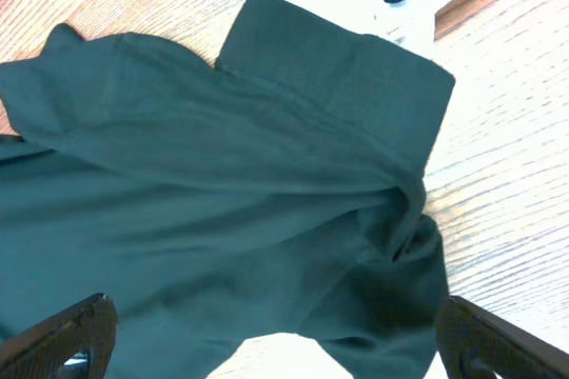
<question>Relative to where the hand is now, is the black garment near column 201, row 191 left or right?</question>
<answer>That's left.</answer>
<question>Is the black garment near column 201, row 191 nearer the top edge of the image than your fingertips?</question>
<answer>Yes.</answer>
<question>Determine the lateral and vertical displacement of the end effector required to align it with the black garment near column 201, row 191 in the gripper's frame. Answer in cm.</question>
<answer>The gripper should go 6.5 centimeters left and 5.5 centimeters down.</answer>
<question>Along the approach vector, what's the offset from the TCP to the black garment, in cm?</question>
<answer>Close to 19.7 centimeters.</answer>
